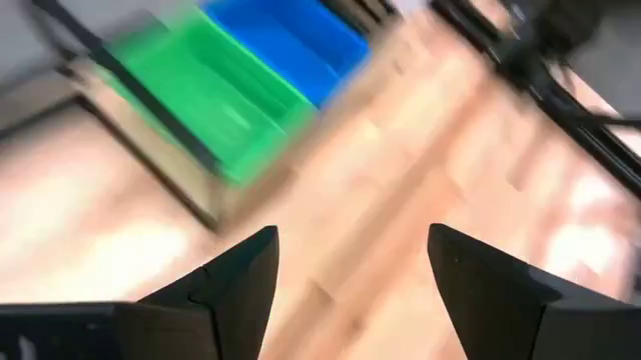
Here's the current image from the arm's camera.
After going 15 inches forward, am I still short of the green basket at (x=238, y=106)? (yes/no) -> no
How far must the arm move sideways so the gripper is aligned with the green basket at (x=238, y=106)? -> left 0.105 metres
